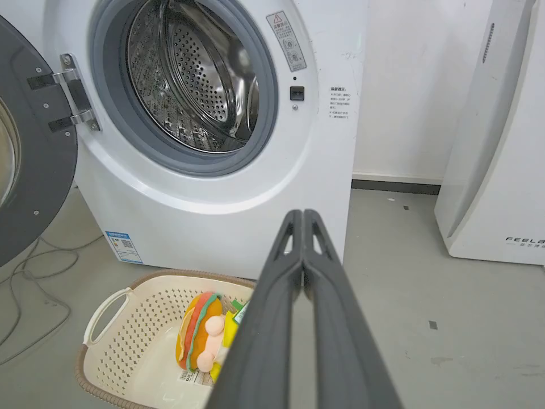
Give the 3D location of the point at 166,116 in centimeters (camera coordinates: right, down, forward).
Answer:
(-25.8, -21.5, 69.6)

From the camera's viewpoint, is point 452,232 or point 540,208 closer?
point 540,208

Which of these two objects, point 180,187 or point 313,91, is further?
point 180,187

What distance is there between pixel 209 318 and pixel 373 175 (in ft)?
2.435

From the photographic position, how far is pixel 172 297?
0.616m

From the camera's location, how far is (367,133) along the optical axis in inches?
35.98

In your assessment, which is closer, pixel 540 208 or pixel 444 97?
pixel 540 208

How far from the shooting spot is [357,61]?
367 millimetres

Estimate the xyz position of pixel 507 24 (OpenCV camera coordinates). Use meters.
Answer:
(0.437, -0.336, 0.462)

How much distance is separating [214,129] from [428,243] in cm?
73.2

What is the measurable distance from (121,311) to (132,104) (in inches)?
15.81

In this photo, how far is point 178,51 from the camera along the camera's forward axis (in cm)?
73.6

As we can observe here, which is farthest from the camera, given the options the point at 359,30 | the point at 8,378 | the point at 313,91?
the point at 8,378

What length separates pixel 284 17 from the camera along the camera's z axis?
0.377m

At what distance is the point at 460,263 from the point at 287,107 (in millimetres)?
643

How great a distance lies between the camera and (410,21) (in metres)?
0.705

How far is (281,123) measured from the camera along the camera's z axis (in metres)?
0.467

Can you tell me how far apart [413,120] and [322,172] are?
0.557 meters

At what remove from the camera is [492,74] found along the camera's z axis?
52.1cm

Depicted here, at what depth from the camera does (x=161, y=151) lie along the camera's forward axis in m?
0.582

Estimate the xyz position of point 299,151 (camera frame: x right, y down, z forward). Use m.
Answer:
(0.047, -0.093, 0.484)

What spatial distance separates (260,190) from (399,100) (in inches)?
22.73

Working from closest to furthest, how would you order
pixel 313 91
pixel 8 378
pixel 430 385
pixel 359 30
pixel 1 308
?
pixel 359 30
pixel 313 91
pixel 430 385
pixel 8 378
pixel 1 308
